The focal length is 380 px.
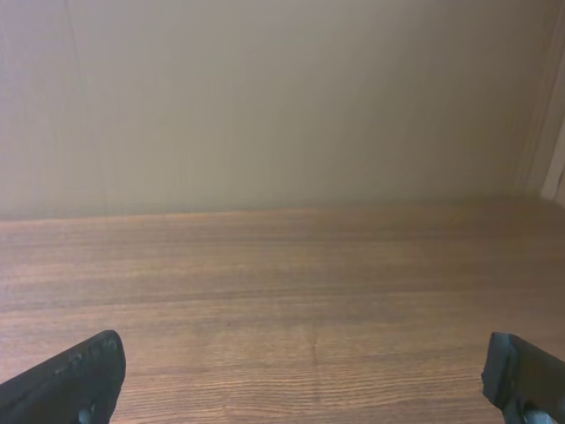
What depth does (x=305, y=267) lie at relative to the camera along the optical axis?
0.475 m

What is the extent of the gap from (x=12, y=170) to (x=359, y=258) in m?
0.533

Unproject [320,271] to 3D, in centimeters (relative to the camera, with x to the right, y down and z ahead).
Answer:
(4.8, 7.3, 46.9)

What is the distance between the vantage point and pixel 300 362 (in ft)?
1.111

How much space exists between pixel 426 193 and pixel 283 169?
0.853ft

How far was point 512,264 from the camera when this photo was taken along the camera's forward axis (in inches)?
18.50

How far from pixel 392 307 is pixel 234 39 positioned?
42.1cm

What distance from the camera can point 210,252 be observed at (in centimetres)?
51.4

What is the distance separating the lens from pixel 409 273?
1.501ft

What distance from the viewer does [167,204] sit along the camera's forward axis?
2.097 feet

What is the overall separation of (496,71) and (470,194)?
21.2cm

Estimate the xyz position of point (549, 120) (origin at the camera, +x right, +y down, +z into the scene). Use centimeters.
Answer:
(46.0, -15.7, 62.1)

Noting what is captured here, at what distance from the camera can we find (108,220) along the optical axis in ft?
2.002

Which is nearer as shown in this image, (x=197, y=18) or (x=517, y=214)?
(x=197, y=18)

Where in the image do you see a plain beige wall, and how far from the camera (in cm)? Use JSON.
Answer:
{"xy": [290, 106], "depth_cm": 59.0}

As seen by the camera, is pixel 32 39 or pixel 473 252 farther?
pixel 32 39

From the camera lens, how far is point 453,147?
63.1cm

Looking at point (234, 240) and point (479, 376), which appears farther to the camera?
point (234, 240)
